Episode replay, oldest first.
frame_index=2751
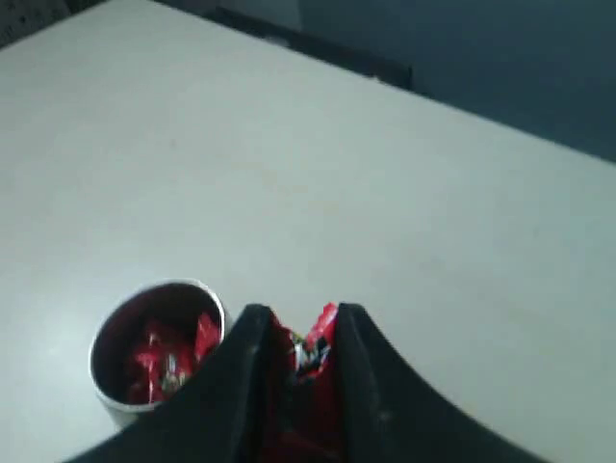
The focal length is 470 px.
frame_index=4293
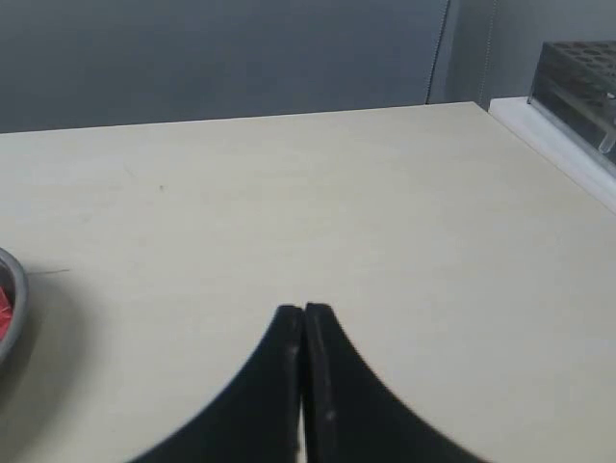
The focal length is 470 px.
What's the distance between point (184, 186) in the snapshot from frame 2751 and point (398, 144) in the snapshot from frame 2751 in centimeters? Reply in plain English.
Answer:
The distance from point (184, 186) in the snapshot from frame 2751 to point (398, 144) in the snapshot from frame 2751 is 19.6 centimeters.
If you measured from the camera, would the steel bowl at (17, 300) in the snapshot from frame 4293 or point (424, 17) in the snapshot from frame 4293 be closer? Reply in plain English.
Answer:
From the camera's viewpoint, the closer of the steel bowl at (17, 300) in the snapshot from frame 4293 and point (424, 17) in the snapshot from frame 4293 is the steel bowl at (17, 300) in the snapshot from frame 4293.
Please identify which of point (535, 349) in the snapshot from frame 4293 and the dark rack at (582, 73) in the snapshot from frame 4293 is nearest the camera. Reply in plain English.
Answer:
Between point (535, 349) in the snapshot from frame 4293 and the dark rack at (582, 73) in the snapshot from frame 4293, the one more in the foreground is point (535, 349) in the snapshot from frame 4293.
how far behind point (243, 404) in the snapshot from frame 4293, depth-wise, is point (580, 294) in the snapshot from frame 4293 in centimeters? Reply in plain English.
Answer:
From the camera, point (580, 294) in the snapshot from frame 4293 is more distant than point (243, 404) in the snapshot from frame 4293 by 31.0 centimeters.
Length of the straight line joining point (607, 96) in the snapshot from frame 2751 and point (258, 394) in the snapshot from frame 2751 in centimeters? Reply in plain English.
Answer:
Point (607, 96) in the snapshot from frame 2751 and point (258, 394) in the snapshot from frame 2751 sit about 68.3 centimeters from each other.
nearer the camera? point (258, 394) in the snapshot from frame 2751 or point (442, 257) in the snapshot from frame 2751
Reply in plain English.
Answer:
Of point (258, 394) in the snapshot from frame 2751 and point (442, 257) in the snapshot from frame 2751, the lower depth value goes to point (258, 394) in the snapshot from frame 2751.
